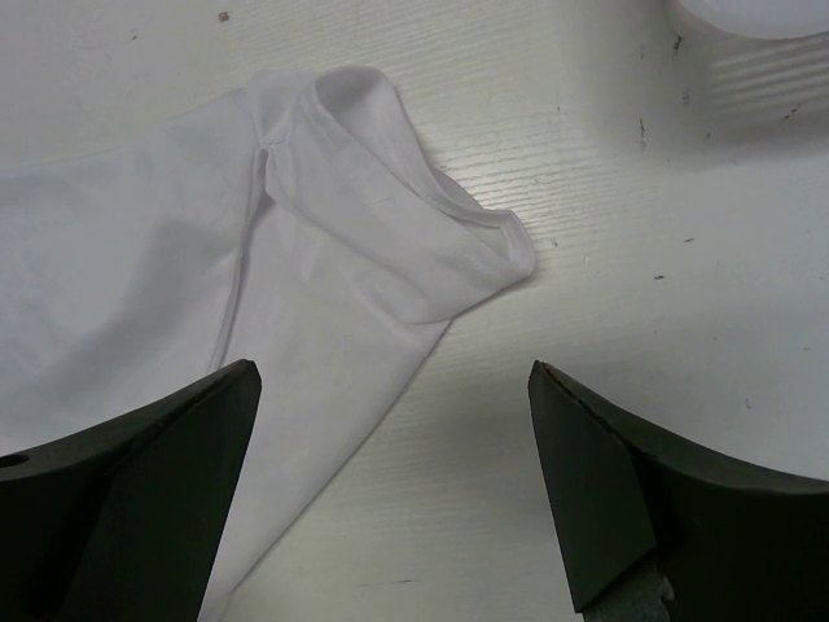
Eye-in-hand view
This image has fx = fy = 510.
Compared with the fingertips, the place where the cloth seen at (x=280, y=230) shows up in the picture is higher.
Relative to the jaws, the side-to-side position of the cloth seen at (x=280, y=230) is 6.8 cm left.
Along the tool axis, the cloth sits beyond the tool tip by 12.9 cm.
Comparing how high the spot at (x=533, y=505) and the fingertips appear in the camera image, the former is lower.
